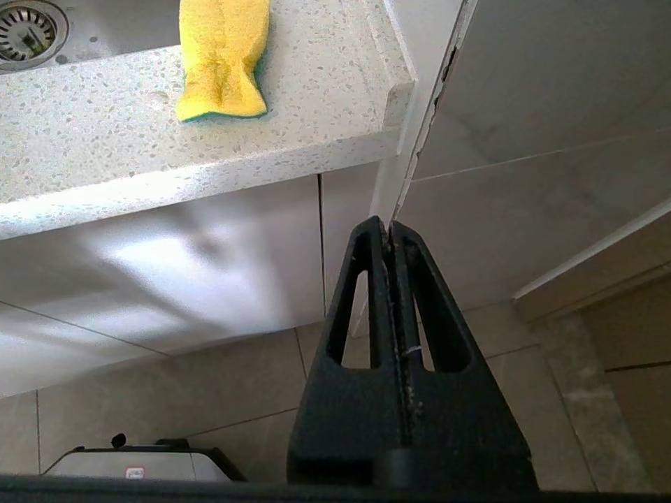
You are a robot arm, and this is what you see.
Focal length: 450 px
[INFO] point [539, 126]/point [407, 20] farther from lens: Point [539, 126].
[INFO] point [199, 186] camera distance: 319mm.
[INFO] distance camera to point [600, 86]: 288mm.
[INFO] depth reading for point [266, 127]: 305mm.
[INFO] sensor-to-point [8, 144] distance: 304mm.
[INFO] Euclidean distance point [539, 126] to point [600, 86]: 45mm.
